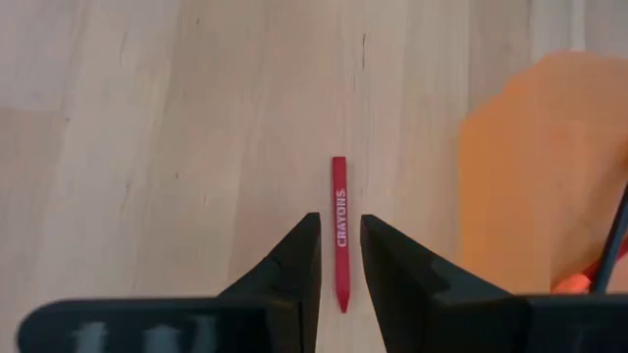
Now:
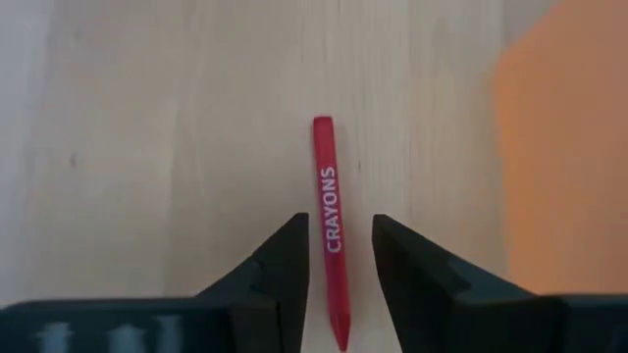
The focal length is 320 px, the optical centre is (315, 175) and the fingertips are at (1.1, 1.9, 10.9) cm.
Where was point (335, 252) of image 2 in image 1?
[342, 246]
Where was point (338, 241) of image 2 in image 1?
[345, 240]
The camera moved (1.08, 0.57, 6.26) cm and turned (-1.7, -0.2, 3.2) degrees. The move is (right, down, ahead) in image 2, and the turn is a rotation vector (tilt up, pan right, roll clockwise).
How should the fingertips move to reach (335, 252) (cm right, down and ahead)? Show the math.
In image 1: (342, 246)
Lens distortion: small, but the shift is too small to rely on once the turn is undone
Depth by eye ≈ 11.8 cm
Right of the camera = (x - centre x) * depth / focal length = (335 - 315) * 11.8 / 320 = 0.7 cm
Down from the camera = (y - centre y) * depth / focal length = (252 - 175) * 11.8 / 320 = 2.8 cm
From the fingertips = (right, down, depth) - fingertips = (0.7, 2.8, 11.8) - (1.1, 1.9, 10.9) = (-0.4, 0.9, 0.9) cm
Would the fingertips close on that exact spot? maybe
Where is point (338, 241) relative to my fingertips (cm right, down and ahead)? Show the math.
In image 1: (345, 240)
Lens distortion: small
With the camera's turn undone = (345, 240) rotated by (1.7, 0.2, -3.2) degrees = (349, 228)
Disparity in y = 228 - 241 = -13 px
Pixels from centre = 228 - 175 = 53 px
Depth = (focal length * move down - pixels from centre * move ahead) / disparity = (320 * 0.57 - 53 * 6.26) / (-13) = (182.4 - 331.78) / (-13) = -149.38 / (-13) = 11.5 cm
Right of the camera = (x - centre x) * depth / focal length = (338 - 315) * 11.5 / 320 = 0.8 cm
Down from the camera = (y - centre y) * depth / focal length = (241 - 175) * 11.5 / 320 = 2.4 cm
From the fingertips = (right, down, depth) - fingertips = (0.8, 2.4, 11.5) - (1.1, 1.9, 10.9) = (-0.3, 0.5, 0.6) cm
Would the fingertips close on that exact spot? yes
